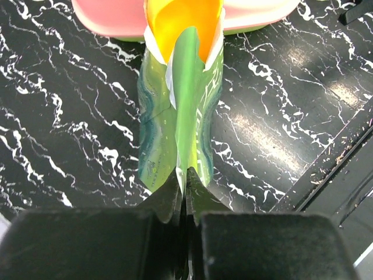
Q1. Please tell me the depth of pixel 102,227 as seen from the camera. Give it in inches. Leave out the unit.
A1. 1.2

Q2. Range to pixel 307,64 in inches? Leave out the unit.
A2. 15.9

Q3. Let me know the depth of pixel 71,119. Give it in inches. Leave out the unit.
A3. 17.2

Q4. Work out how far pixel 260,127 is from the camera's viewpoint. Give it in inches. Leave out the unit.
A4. 16.1

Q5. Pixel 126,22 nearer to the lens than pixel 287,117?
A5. yes

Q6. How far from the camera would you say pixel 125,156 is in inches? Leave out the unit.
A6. 16.8

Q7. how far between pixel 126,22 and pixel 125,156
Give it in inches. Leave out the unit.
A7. 8.9

